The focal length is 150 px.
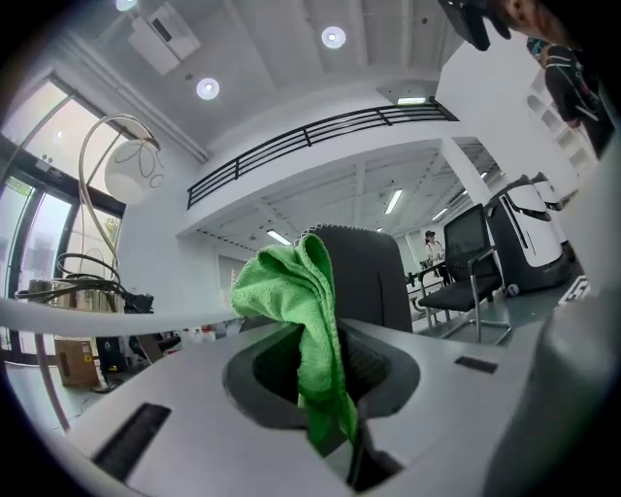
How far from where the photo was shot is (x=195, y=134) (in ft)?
8.408

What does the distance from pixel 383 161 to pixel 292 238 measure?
3527 mm

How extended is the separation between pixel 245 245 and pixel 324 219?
2.707 meters

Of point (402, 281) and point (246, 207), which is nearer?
point (402, 281)

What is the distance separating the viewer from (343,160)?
1.951m

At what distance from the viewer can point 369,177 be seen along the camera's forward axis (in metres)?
2.824

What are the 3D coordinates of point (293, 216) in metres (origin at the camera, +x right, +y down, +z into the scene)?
(-0.484, -0.773, 3.641)

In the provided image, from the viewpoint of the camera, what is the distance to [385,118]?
2.072m

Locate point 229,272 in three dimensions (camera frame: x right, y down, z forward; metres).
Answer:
(-2.408, 0.721, 3.884)

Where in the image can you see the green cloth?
(306,321)

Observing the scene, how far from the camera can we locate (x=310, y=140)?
2325 millimetres

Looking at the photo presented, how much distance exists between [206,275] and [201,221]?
4.642 feet

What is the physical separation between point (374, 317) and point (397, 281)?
12.4 centimetres

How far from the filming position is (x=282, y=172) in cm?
208.7

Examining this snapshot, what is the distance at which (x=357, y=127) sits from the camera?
2206 mm

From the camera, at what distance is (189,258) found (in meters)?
2.724

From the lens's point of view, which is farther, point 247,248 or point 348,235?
point 247,248

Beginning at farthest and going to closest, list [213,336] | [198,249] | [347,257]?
[198,249] > [213,336] > [347,257]
